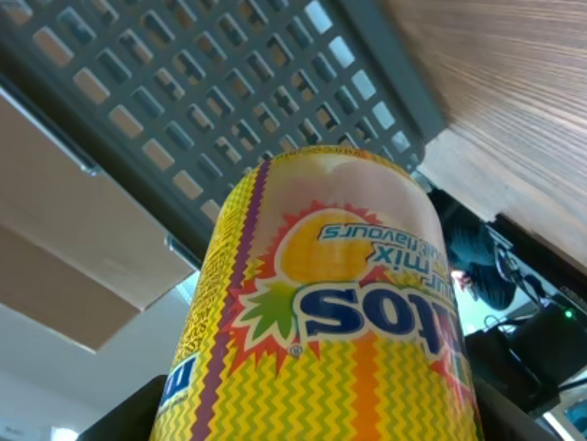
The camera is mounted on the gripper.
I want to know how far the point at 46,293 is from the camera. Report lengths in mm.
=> Approx. 936 mm.
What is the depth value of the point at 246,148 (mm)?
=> Approx. 414 mm.
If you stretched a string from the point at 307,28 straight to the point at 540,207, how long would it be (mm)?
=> Approx. 257 mm.
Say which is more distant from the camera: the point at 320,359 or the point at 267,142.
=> The point at 267,142.
